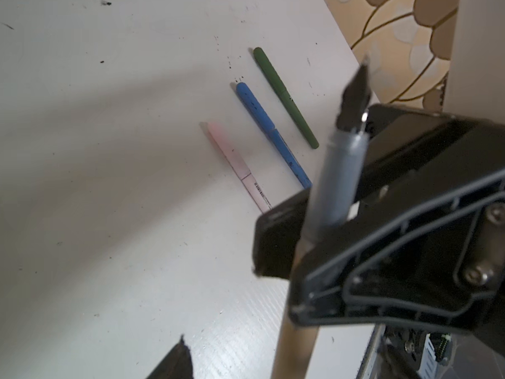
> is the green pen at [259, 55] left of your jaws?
yes
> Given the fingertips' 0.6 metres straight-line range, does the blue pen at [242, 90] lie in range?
yes
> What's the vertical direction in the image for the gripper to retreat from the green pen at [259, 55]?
down
